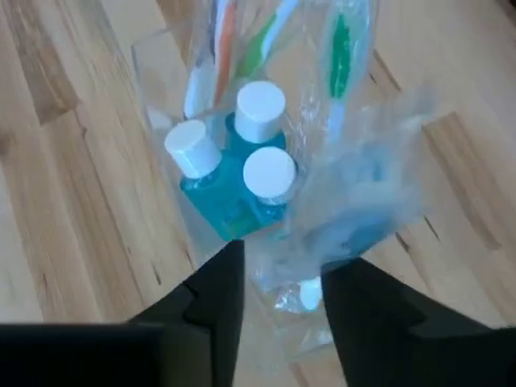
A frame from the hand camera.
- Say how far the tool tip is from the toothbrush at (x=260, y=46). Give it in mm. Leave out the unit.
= 95
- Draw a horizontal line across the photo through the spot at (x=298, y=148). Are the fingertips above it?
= no
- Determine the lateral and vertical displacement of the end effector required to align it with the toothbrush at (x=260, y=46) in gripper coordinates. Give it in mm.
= left 6, then up 63
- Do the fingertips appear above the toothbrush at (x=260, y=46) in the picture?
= no
